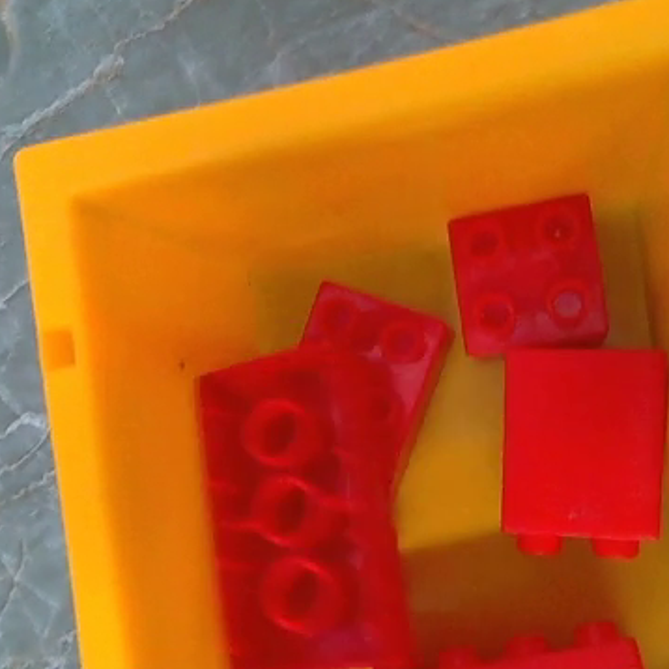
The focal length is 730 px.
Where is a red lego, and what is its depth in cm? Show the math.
Position in the image: (526, 260)
Endpoints: (456, 288), (600, 268)
Size in the image = sqrt((600 - 456)**2 + (288 - 268)**2) = 145 px
Actual size ~ 3.1 cm
Distance from the camera = focal length * actual size / size in the image = 730 * 3.1 / 145 = 15.6 cm
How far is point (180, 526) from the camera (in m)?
0.14
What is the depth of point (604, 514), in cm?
14.7
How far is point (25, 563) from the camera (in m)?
0.22
